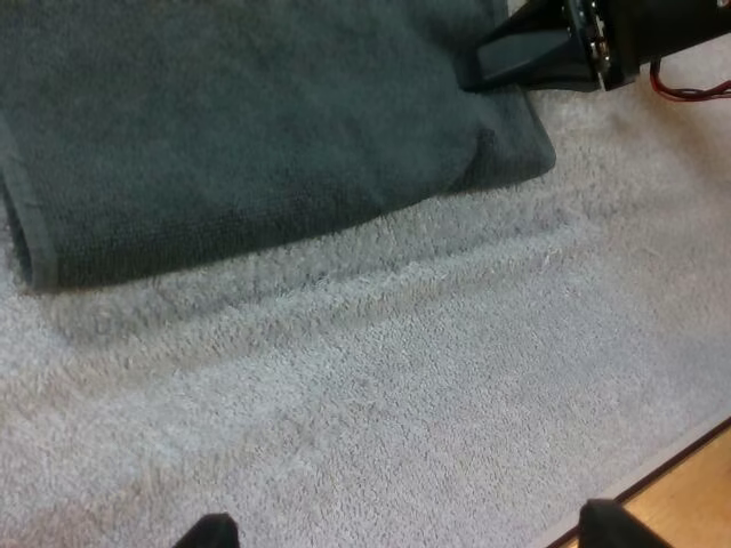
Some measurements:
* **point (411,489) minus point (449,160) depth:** -5 cm
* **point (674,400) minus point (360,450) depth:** 11 cm
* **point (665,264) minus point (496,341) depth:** 8 cm
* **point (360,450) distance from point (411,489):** 3 cm
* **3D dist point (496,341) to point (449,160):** 9 cm
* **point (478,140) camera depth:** 36 cm
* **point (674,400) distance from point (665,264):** 8 cm
